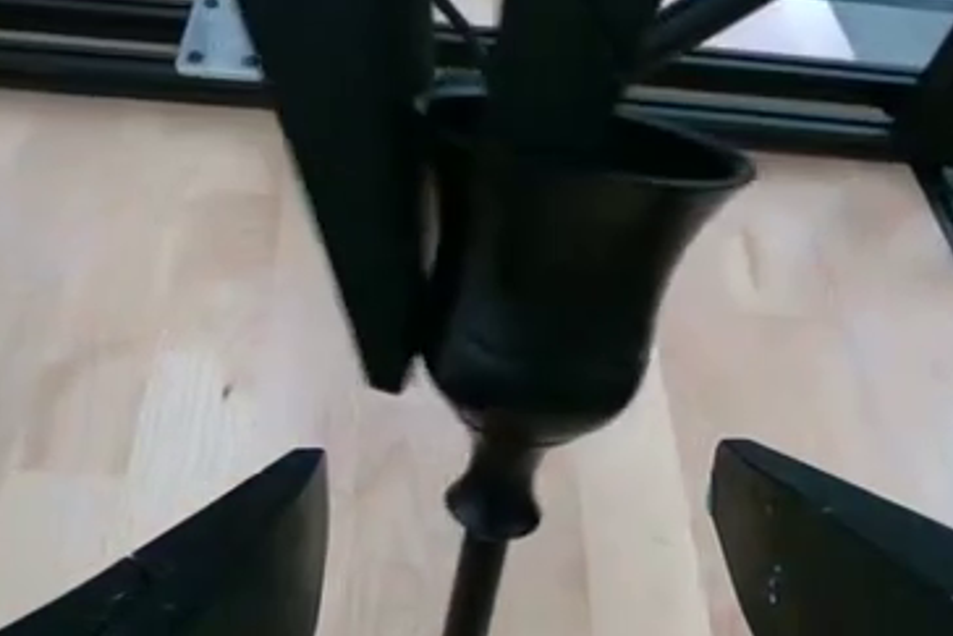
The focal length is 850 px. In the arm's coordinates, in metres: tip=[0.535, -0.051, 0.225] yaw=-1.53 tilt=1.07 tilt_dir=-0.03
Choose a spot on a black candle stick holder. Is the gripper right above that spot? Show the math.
Black candle stick holder: pixel (566, 226)
Spot straight below the gripper: (514, 472)
Offset right in the image ≈ -0.005 m (as if seen from straight overhead; perspective puts the point's pixel right of the landing spot)
Offset up in the image ≈ -0.005 m (as if seen from straight overhead; perspective puts the point's pixel above the landing spot)
Image right, in the arm's axes = (cos(yaw), sin(yaw)) = (cos(-1.53), sin(-1.53)) = (0.041, -0.999)
Image up, in the arm's axes = (-sin(yaw), cos(yaw)) = (0.999, 0.041)
Move = offset right × image right + offset up × image up = -0.005 × (0.041, -0.999) + (-0.005) × (0.999, 0.041) = (-0.005, 0.005) m
Goal = tip + move = (0.535, -0.051) + (-0.005, 0.005) = (0.530, -0.046) m
Length of the move = √((-0.005)² + 0.005²) = 0.007 m
Lined up (within 0.02 m)? 0.007 < 0.02, so yes
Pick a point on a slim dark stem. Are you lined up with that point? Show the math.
Slim dark stem: pixel (485, 553)
Spot straight below the gripper: (514, 472)
Offset right in the image ≈ -0.005 m
Offset up in the image ≈ -0.014 m
Image right, in the arm's axes = (cos(yaw), sin(yaw)) = (cos(-1.53), sin(-1.53)) = (0.041, -0.999)
Image up, in the arm's axes = (-sin(yaw), cos(yaw)) = (0.999, 0.041)
Move = offset right × image right + offset up × image up = -0.005 × (0.041, -0.999) + (-0.014) × (0.999, 0.041) = (-0.014, 0.004) m
Goal = tip + move = (0.535, -0.051) + (-0.014, 0.004) = (0.521, -0.047) m
Length of the move = √((-0.014)² + 0.004²) = 0.015 m
Lined up (within 0.02 m)? 0.015 < 0.02, so yes
